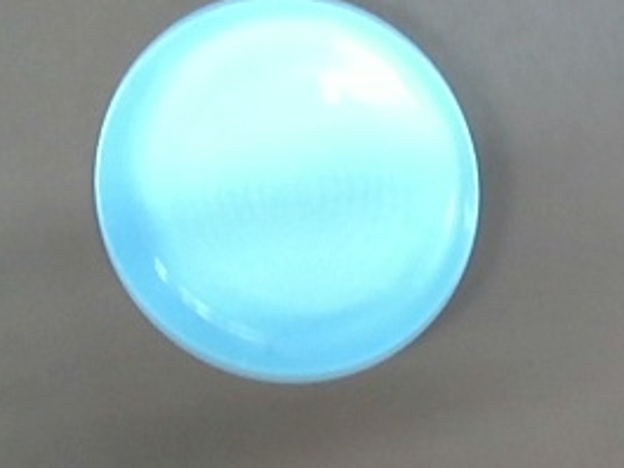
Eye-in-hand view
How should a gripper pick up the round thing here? Pinch it gently by the rim and keep it level, since its glossy surface may be slippery.
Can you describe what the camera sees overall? A round, shiny, light blue object that looks like a plate rests on a plain grey-brown surface. Bright light reflects off it, and its top edge is cut off by the frame. Nothing else stands out in the view.
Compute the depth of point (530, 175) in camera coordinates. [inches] It's 17.9 in away.
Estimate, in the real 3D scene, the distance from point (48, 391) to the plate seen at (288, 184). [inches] Roughly 6.7 in in a straight line.
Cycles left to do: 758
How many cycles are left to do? There are 758 cycles left to do.
